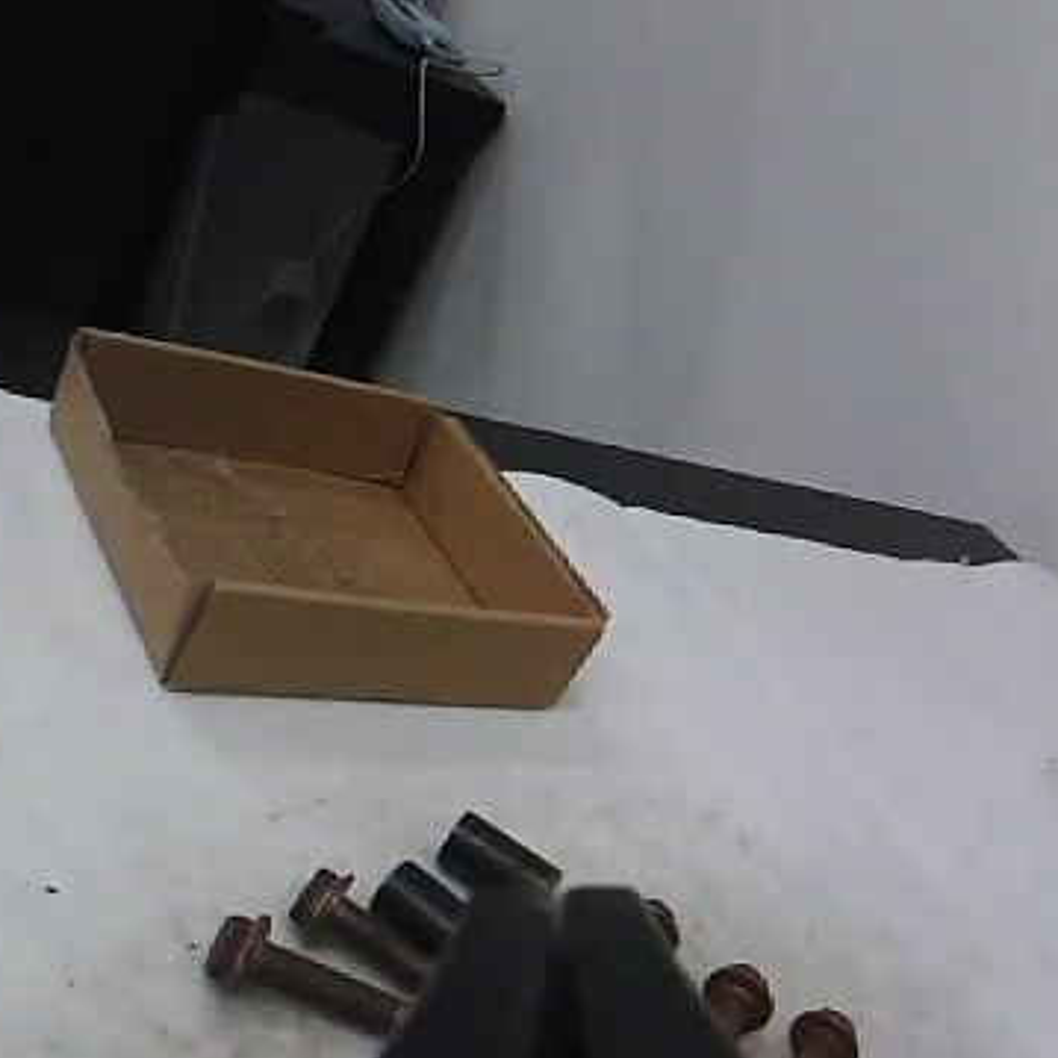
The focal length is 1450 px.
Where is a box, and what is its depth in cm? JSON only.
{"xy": [307, 537], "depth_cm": 54.5}
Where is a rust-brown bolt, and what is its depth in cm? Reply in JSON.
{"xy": [328, 915], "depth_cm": 36.6}
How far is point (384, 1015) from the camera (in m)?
0.352
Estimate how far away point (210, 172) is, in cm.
174.8
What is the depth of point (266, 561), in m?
0.516
